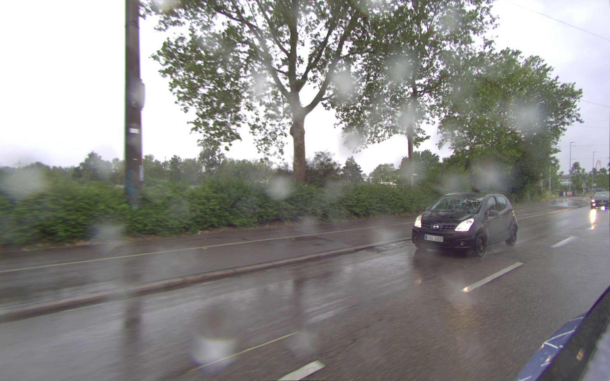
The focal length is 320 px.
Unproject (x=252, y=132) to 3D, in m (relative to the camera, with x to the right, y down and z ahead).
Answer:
(-2.69, -2.90, 17.42)

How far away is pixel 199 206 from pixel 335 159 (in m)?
8.49

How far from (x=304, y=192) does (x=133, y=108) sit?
6394 millimetres

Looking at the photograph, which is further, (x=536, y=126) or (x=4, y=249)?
(x=536, y=126)

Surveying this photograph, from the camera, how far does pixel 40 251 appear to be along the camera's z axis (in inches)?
270

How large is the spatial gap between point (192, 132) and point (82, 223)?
5.78 metres

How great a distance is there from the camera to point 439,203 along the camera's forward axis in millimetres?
8471

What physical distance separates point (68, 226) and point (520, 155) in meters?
35.1

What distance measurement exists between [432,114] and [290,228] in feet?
59.8

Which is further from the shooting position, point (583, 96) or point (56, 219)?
point (583, 96)

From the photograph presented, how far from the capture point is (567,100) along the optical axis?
27845 millimetres

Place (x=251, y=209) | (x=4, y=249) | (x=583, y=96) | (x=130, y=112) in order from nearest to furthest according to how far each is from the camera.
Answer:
(x=4, y=249), (x=130, y=112), (x=251, y=209), (x=583, y=96)

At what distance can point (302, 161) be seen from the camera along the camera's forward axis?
14.3 m

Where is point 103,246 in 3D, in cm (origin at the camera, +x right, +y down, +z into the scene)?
(-466, 136, 742)

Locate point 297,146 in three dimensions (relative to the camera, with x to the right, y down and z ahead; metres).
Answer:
(-0.15, -1.76, 14.35)

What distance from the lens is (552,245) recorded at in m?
8.50

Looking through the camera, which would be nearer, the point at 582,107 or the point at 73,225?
the point at 73,225

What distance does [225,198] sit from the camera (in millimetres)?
10341

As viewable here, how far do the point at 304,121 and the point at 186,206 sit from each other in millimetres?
7095

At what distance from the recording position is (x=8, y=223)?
22.6 feet

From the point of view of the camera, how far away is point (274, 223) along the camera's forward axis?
11591 millimetres

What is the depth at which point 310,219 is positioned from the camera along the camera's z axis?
1270 cm

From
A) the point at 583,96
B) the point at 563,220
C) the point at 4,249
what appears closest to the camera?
the point at 4,249
